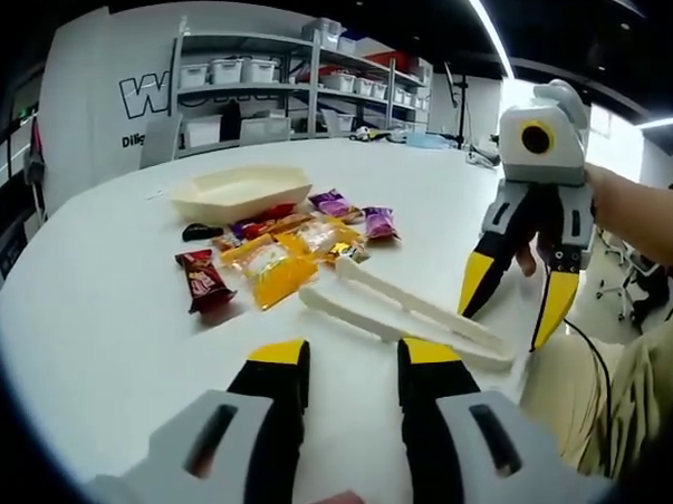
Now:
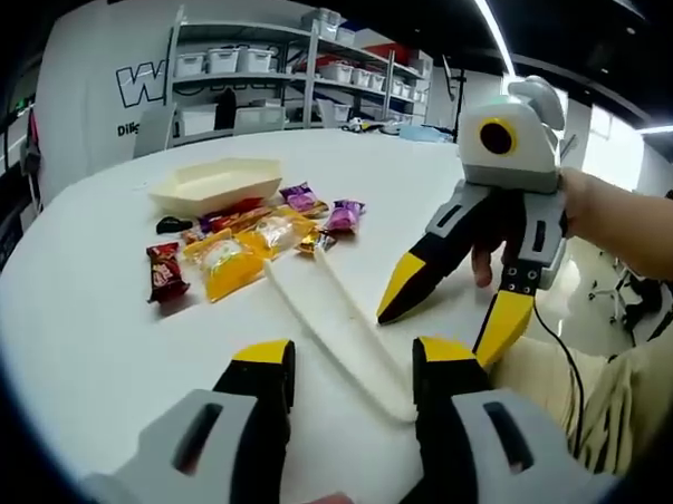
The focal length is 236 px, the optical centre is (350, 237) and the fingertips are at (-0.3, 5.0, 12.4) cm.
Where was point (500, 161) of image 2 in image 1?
[540, 159]
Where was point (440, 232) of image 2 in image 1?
[497, 229]
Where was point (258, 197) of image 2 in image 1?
[291, 204]
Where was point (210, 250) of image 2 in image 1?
[254, 255]
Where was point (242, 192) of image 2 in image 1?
[275, 198]
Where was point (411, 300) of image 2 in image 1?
[483, 296]
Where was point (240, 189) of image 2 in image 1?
[273, 194]
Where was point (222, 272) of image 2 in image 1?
[272, 278]
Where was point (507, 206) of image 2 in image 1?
[545, 200]
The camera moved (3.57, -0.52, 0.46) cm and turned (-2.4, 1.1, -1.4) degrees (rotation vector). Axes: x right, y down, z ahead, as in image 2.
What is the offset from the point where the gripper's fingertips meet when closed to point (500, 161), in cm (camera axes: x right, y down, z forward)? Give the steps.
Match in image 1: (540, 159)
Lens distortion: too large to triangulate
Depth ≈ 12.9 cm
Right of the camera ≈ 10.1 cm
Down from the camera ≈ -5.1 cm
Offset = (right, down, depth) - fingertips = (10.1, -5.1, 12.9) - (-0.3, 5.0, 12.4) = (10.4, -10.1, 0.5) cm
Is that point where the fingertips would close? no
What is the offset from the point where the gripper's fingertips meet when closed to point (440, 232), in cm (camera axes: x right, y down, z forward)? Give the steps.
Match in image 1: (497, 229)
Lens distortion: too large to triangulate
Depth ≈ 15.7 cm
Right of the camera ≈ 6.3 cm
Down from the camera ≈ -0.4 cm
Offset = (right, down, depth) - fingertips = (6.3, -0.4, 15.7) - (-0.3, 5.0, 12.4) = (6.6, -5.4, 3.3) cm
Is that point where the fingertips would close? no
